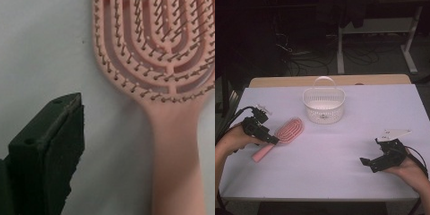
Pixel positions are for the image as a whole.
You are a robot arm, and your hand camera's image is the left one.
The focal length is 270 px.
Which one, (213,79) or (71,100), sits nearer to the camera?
(71,100)

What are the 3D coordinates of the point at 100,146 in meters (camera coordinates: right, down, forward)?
(-0.003, 0.020, 0.146)

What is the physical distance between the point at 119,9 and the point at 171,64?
1.54 inches

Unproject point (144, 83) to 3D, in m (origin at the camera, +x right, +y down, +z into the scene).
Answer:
(0.018, -0.012, 0.128)

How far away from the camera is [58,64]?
147 mm

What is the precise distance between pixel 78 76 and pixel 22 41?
0.034 m

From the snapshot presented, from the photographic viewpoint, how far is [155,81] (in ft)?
0.413

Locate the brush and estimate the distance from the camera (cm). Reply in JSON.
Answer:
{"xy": [174, 69], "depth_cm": 13.0}

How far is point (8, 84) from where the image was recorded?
148 mm

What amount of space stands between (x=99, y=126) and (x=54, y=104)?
55 mm

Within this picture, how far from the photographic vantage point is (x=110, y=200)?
145 millimetres

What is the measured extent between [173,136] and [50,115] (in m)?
0.060

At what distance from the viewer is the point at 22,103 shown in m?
0.147

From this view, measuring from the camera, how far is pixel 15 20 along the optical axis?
0.148 metres

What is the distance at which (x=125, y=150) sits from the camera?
14.5 cm

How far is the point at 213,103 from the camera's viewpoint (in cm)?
14.5

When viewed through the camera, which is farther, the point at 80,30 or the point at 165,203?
the point at 80,30
